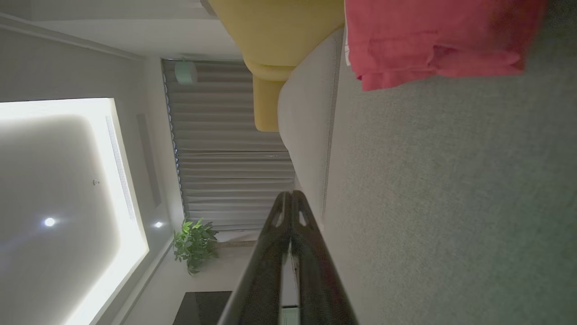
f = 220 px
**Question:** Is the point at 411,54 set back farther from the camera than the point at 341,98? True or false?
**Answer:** false

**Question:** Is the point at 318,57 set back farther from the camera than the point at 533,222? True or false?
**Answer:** true

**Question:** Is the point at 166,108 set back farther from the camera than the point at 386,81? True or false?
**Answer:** true

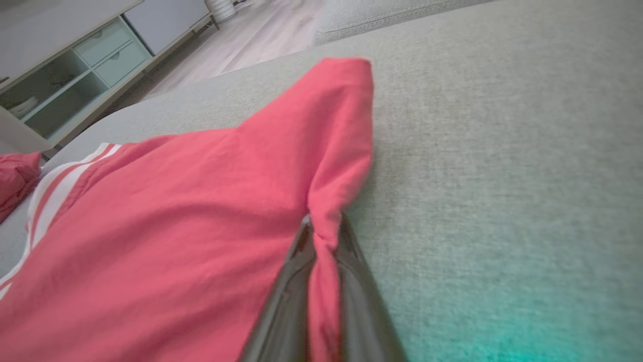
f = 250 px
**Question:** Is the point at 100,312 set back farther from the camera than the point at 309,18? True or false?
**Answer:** false

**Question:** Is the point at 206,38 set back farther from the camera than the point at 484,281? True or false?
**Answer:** true

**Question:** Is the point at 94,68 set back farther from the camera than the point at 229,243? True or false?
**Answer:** true

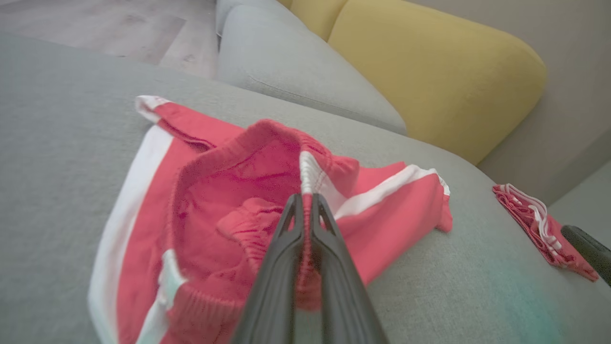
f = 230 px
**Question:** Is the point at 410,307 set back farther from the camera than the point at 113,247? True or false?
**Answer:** true

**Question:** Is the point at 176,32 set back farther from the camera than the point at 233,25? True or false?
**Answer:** true

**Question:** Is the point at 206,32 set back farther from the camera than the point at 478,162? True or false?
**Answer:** true

